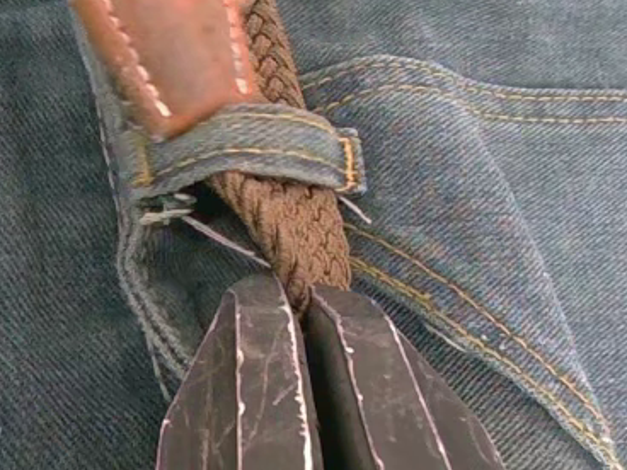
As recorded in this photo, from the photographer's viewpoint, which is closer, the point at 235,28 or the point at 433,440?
the point at 433,440

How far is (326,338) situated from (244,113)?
37mm

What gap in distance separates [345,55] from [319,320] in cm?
7.0

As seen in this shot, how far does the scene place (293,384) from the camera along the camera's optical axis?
0.223ft

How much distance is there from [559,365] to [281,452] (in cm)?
8.3

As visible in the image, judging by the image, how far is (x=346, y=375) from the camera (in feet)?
0.234

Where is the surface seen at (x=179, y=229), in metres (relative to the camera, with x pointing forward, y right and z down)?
(0.104, -0.021, -0.001)

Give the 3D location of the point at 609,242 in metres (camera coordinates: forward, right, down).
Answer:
(0.156, 0.066, 0.002)

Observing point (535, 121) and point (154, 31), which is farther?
point (535, 121)

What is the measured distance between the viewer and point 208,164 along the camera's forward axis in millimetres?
96

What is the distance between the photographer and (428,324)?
119mm

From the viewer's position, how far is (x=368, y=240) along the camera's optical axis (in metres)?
0.121

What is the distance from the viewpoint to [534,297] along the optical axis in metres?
0.131

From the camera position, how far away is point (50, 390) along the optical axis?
100 millimetres

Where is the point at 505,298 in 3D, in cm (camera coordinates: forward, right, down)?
(12.6, 3.5, 1.2)

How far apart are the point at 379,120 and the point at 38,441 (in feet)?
0.272

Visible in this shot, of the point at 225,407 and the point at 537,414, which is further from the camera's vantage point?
the point at 537,414

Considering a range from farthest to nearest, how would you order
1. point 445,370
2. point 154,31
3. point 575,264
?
point 575,264
point 445,370
point 154,31

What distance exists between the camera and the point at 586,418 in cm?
12.9

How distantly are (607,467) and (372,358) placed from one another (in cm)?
7.9

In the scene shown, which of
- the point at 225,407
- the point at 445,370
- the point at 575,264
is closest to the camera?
the point at 225,407

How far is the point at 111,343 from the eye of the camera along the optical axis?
105mm
